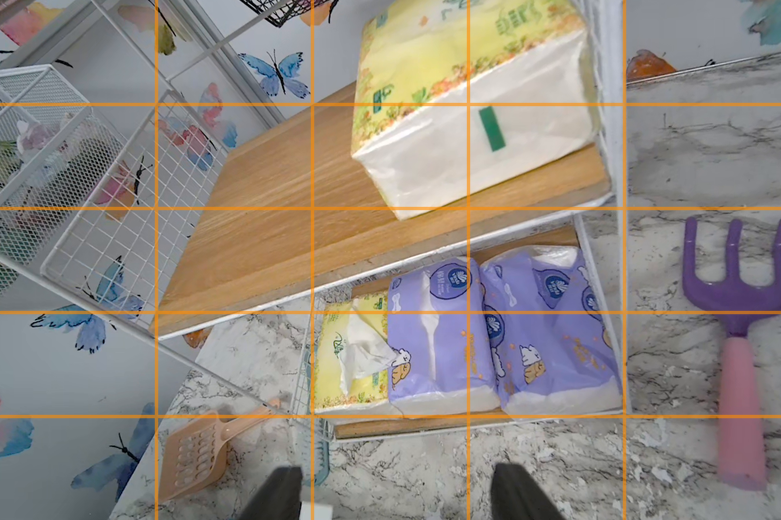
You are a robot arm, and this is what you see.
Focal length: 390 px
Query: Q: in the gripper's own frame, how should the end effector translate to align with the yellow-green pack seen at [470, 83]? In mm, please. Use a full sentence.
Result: Along its own axes, the gripper should go toward the yellow-green pack seen at [470, 83] by 29mm right and 82mm up.
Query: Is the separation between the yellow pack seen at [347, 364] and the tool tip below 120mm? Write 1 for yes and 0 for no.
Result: 0
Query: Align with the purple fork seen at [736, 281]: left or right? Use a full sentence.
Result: In the photo, the purple fork seen at [736, 281] is found to the right of the gripper.
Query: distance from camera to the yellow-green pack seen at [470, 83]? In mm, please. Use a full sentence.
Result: The scene depth at the yellow-green pack seen at [470, 83] is 141mm.
